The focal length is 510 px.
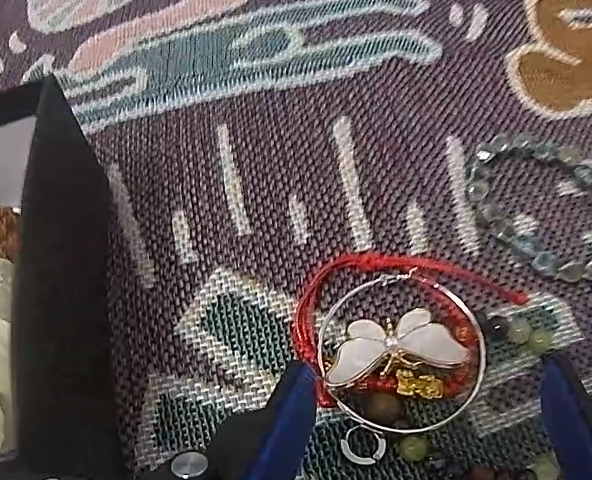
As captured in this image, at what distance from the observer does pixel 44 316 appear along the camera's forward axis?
0.119m

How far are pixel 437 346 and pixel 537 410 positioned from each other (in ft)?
0.134

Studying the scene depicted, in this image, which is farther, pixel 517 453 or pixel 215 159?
pixel 215 159

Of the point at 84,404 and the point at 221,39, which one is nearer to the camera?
the point at 84,404

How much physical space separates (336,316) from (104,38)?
199 millimetres

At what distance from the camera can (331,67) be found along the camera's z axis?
0.223 meters

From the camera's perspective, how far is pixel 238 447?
0.280 feet

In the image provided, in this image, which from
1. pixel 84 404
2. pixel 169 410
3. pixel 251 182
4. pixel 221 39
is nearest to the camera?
pixel 84 404

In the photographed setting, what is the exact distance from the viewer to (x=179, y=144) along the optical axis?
20.6cm

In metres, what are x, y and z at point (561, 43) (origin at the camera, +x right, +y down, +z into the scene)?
(0.137, -0.107, 0.230)

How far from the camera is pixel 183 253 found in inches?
7.10

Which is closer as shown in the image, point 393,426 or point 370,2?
point 393,426

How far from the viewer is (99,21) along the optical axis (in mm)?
260

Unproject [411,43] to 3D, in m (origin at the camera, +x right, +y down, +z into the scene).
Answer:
(0.052, -0.096, 0.229)

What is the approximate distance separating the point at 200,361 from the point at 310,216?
6.5 centimetres

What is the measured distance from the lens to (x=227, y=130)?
0.682 ft

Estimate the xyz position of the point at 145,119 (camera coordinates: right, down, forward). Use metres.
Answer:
(-0.069, -0.052, 0.216)

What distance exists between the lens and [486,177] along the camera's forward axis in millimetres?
188

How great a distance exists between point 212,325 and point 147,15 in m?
0.186

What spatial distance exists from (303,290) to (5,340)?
0.099 metres

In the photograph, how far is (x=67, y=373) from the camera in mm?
124

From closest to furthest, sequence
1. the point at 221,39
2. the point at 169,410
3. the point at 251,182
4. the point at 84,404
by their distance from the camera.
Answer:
1. the point at 84,404
2. the point at 169,410
3. the point at 251,182
4. the point at 221,39

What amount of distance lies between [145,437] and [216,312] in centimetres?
4.8
